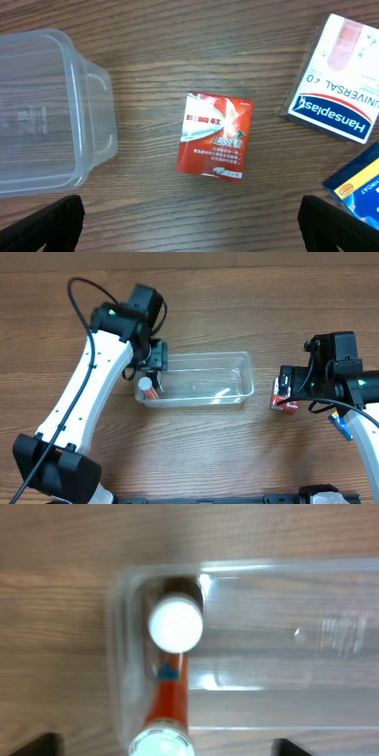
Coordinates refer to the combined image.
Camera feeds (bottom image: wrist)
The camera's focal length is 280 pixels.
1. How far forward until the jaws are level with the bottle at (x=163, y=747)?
3.6 centimeters
